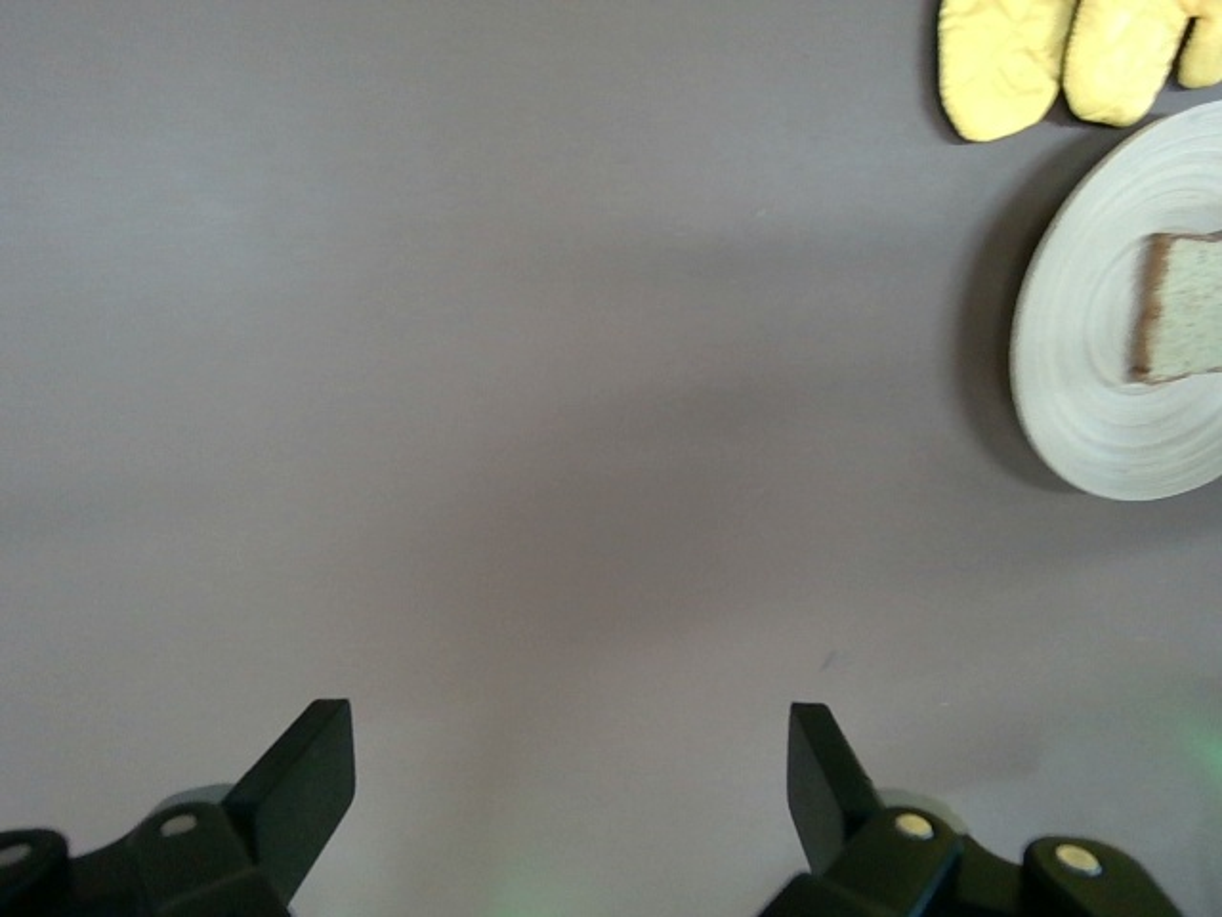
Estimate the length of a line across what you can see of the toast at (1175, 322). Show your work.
Real span ≈ 11.2 cm
Opposite edges: (1175, 235), (1175, 379)
Span in pixels = 379 − 235 = 144 px
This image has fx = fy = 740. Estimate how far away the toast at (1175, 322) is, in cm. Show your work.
Distance from the camera = focal length × real span ÷ span in pixels = 740 × 11.2 ÷ 144 = 57.6 cm
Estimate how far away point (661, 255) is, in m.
0.506
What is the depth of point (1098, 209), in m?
0.532
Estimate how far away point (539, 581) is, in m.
0.561
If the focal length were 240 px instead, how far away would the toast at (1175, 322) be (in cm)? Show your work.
Distance from the camera = focal length × real span ÷ span in pixels = 240 × 11.2 ÷ 144 = 18.7 cm
